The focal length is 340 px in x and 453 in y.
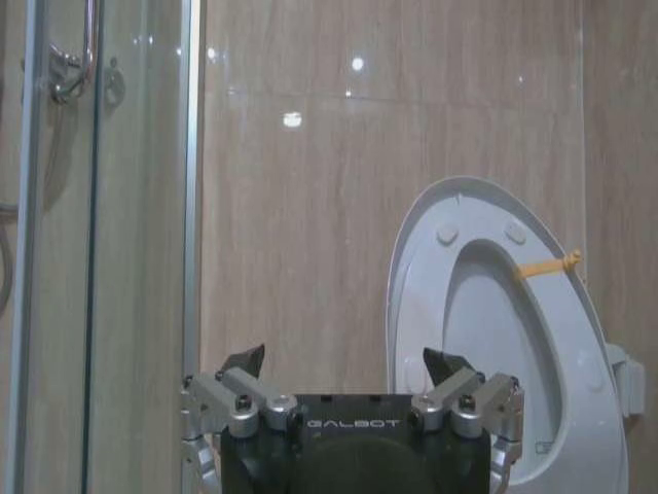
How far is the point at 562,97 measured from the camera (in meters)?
0.914

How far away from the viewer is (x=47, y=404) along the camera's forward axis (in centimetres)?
39.2

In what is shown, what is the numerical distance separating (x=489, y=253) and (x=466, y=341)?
0.127 meters

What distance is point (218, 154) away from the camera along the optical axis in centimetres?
83.2

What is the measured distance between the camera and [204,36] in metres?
0.836

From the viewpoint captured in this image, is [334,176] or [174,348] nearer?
[174,348]

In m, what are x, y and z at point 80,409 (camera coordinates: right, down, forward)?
(-0.331, 0.157, 0.451)

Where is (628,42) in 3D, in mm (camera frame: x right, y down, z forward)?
(752, -393, 832)

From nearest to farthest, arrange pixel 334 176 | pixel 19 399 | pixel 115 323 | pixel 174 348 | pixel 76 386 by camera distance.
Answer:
pixel 19 399 → pixel 76 386 → pixel 115 323 → pixel 174 348 → pixel 334 176

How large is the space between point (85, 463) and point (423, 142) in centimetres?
84.1

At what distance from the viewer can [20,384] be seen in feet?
1.166

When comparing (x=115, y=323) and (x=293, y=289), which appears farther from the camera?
(x=293, y=289)

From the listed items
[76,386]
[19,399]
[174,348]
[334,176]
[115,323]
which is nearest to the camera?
[19,399]

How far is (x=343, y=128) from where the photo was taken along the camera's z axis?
0.874 meters

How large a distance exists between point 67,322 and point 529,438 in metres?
0.684

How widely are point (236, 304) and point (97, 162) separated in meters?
0.393

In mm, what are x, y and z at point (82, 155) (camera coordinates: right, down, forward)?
(-311, -92, 426)

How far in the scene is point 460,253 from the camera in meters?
0.590

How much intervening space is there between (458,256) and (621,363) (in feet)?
1.729

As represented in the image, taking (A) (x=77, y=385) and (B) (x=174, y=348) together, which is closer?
(A) (x=77, y=385)

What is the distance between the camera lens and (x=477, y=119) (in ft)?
2.939

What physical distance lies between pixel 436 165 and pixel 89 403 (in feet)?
2.649

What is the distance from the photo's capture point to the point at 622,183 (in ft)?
2.734
